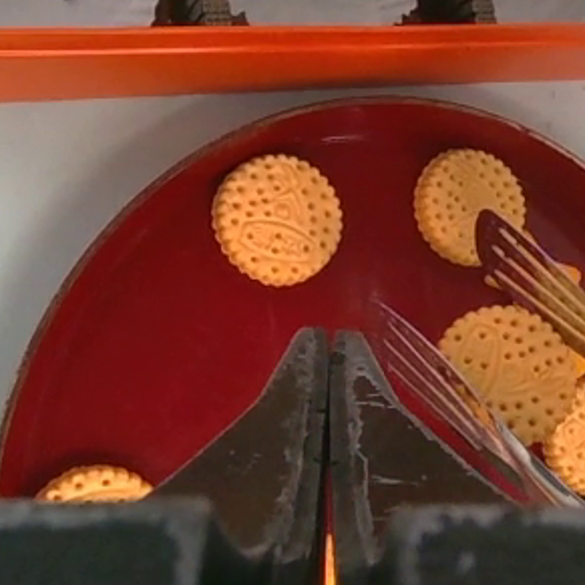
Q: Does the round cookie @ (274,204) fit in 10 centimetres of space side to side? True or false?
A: True.
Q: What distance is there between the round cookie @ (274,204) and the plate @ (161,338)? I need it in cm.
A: The distance is about 6.2 centimetres.
